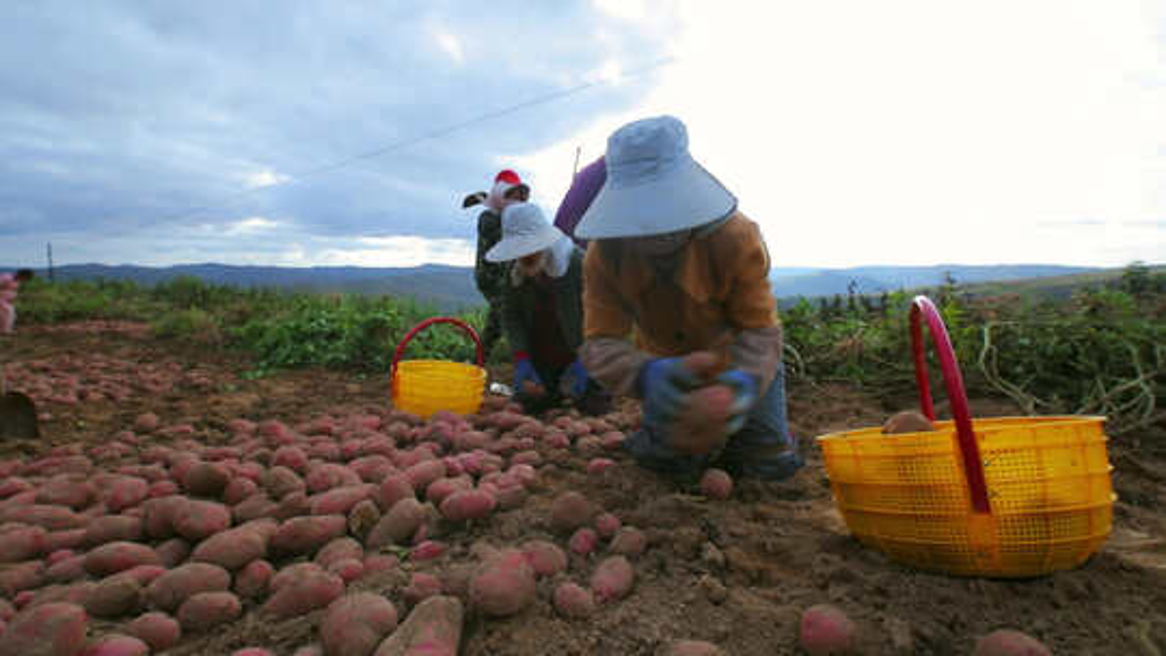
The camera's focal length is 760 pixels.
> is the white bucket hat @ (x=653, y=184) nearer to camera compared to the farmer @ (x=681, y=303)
yes
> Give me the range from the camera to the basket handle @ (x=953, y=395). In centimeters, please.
113.7 cm
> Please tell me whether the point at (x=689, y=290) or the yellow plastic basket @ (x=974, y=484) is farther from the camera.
the point at (x=689, y=290)
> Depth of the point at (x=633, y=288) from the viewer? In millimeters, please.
1700 mm
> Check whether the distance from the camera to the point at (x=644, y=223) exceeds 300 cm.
no
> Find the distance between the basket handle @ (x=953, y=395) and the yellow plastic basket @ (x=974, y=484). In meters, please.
0.147 m
